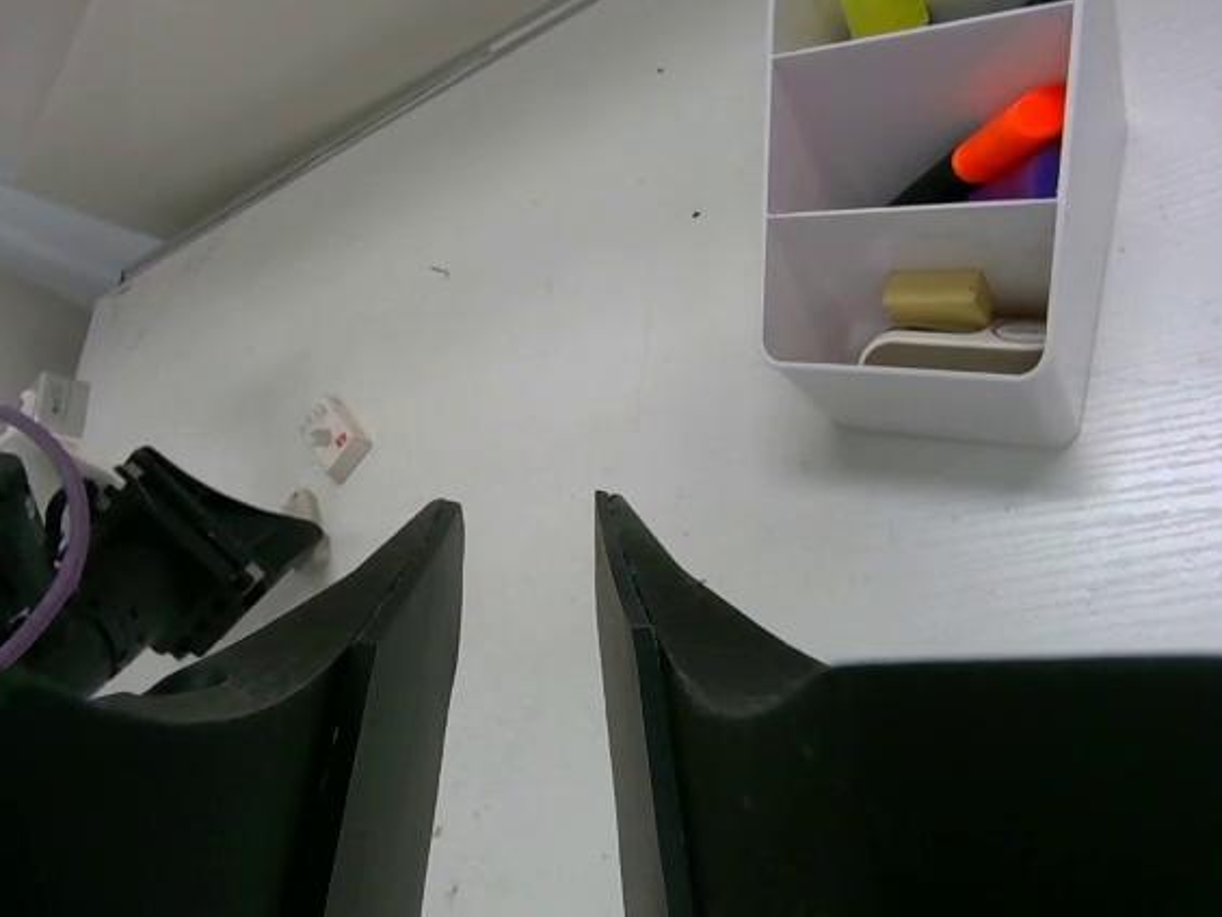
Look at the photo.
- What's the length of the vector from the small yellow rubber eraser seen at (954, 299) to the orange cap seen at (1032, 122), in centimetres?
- Around 6.0 centimetres
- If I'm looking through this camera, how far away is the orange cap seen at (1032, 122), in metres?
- Around 0.260 metres
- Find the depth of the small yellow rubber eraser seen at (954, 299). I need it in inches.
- Around 11.4 inches
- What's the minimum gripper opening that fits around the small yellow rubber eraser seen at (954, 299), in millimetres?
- Around 21 millimetres
